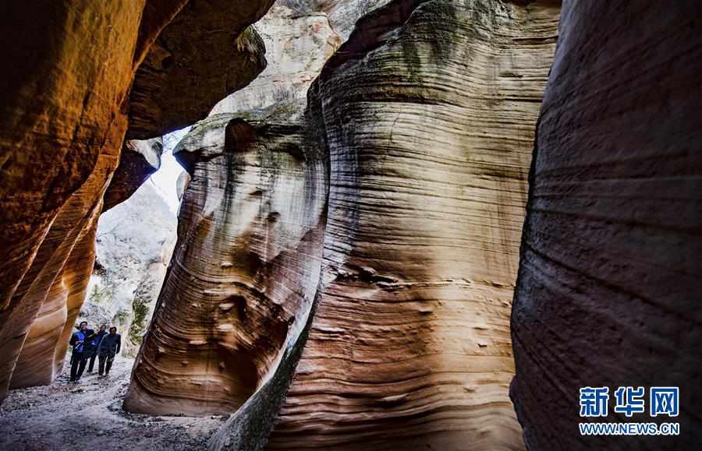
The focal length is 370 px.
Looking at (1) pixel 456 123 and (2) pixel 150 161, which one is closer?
(1) pixel 456 123

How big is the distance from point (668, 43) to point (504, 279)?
9.08ft

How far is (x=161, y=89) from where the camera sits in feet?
15.3

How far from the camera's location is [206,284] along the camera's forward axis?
646 centimetres

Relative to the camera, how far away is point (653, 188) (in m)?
0.85

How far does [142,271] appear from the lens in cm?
1680

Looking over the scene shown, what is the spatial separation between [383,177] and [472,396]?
199 centimetres

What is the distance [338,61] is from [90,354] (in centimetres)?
900

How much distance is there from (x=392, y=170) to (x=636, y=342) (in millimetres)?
2639

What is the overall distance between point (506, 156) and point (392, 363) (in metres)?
2.24

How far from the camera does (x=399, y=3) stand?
12.4 feet

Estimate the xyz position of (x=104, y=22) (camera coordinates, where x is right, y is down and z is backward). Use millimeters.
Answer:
(-1305, -1079, -1936)

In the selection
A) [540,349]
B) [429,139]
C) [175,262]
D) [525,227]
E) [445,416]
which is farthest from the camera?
[175,262]

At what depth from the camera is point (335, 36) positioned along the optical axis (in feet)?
34.9

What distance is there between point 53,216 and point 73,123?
897 millimetres

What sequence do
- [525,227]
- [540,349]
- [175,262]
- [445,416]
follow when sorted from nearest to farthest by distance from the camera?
[540,349]
[525,227]
[445,416]
[175,262]

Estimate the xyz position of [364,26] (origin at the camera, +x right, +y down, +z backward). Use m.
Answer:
(0.15, -2.13, -3.90)

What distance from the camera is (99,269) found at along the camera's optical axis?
16078 mm

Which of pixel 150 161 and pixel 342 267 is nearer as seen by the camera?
pixel 342 267

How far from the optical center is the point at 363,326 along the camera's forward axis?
311cm

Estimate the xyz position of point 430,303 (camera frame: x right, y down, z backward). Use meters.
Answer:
(0.69, 0.68, -3.20)

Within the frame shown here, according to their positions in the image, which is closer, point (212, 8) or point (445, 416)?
point (445, 416)

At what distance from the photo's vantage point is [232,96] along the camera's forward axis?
1034cm
